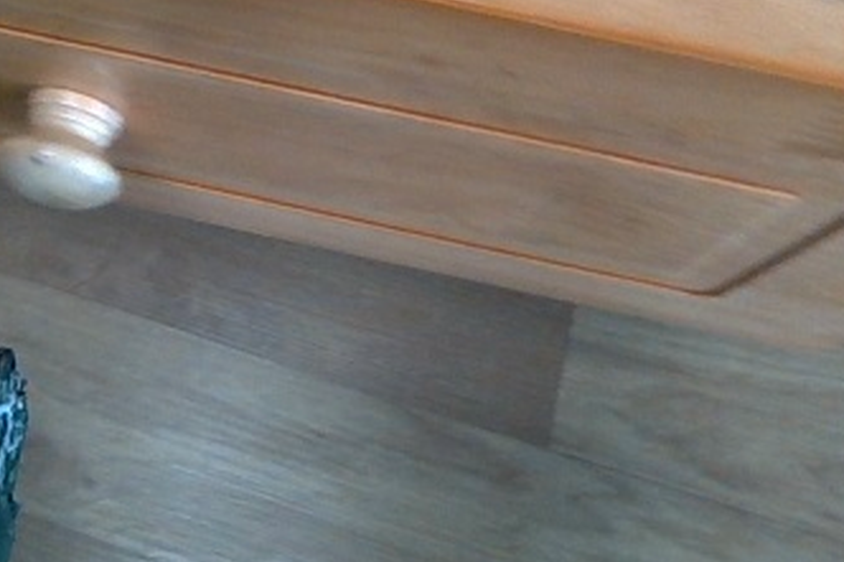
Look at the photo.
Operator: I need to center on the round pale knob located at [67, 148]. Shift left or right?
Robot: left
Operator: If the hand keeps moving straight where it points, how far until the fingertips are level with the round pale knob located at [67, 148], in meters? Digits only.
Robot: 0.094
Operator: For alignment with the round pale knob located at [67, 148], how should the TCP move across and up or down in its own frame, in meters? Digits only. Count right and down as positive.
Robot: [-0.060, 0.029]
